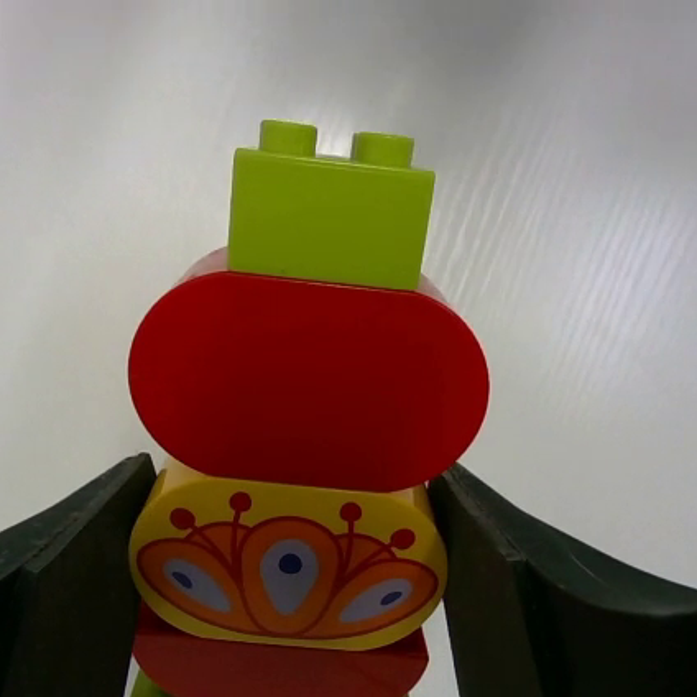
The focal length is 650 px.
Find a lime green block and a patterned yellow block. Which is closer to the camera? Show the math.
Lime green block: pixel (313, 217), depth ~ 10.1 cm
Patterned yellow block: pixel (262, 563), depth ~ 12.1 cm
Depths: 10.1 < 12.1
Answer: lime green block
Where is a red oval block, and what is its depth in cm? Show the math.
Location: (270, 378)
Edge pixels: (128, 364), (486, 401)
Apparent size = sqrt((486 - 128)**2 + (401 - 364)**2) = 360 px
Physical size ~ 6.1 cm
Depth = focal length * physical size / apparent size = 650 * 6.1 / 360 = 11.0 cm
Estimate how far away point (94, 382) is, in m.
0.238
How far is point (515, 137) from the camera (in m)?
0.230
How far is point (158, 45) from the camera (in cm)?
22.3
